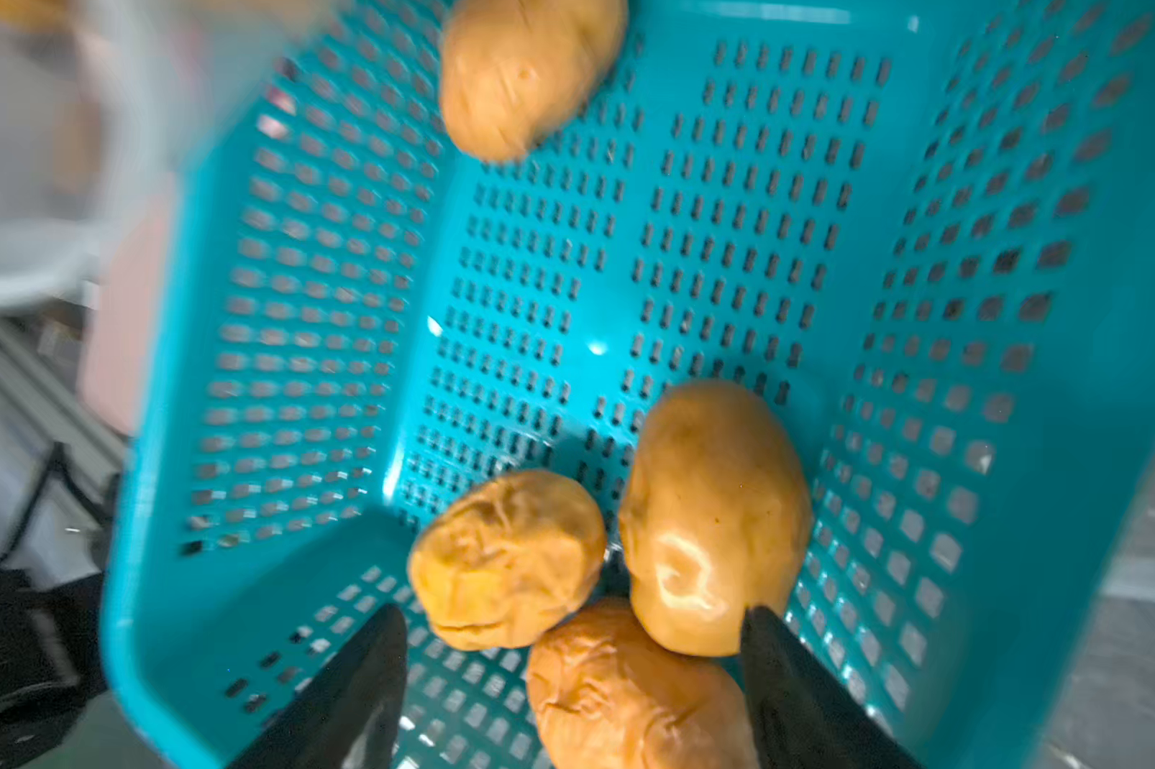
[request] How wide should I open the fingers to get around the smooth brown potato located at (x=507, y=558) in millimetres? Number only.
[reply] 77
